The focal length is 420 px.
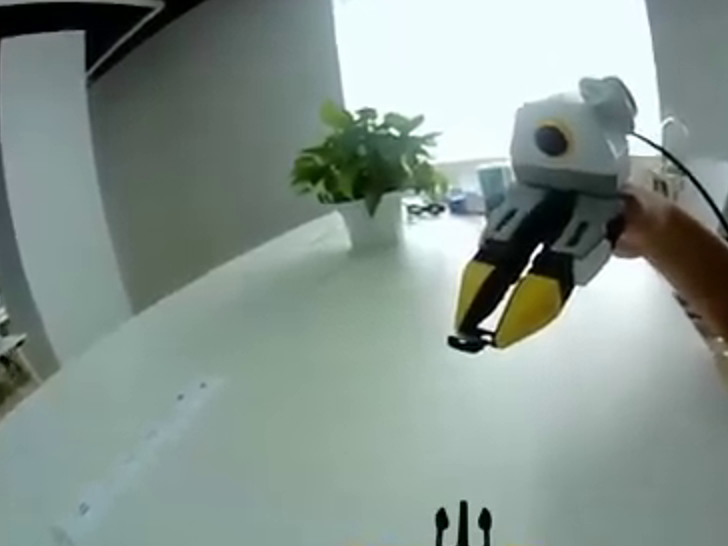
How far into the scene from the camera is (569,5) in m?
1.772

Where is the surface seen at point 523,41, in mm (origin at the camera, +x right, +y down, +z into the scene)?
(768, -1310, 1951)

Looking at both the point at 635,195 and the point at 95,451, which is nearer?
the point at 635,195

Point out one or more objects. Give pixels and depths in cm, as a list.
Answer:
- white desk (253, 453): 35.5 cm
- potted plant (367, 173): 91.5 cm

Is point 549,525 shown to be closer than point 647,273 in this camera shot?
Yes

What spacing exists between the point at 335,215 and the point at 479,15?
4.631ft

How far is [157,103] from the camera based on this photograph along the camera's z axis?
270.1 centimetres

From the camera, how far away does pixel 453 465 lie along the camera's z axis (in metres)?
0.285

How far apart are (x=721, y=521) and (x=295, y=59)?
2.743 meters

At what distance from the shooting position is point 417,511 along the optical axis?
249 mm

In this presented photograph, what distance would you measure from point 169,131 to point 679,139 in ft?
10.460

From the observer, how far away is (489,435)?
1.007 ft

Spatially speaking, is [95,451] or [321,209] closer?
[95,451]

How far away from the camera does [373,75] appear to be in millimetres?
2353

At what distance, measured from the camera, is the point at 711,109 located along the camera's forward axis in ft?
5.217

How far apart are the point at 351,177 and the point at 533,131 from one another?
2.218 feet

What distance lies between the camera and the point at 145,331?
0.851 meters

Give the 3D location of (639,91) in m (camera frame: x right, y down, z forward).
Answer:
(1.359, -1.057, 1.760)
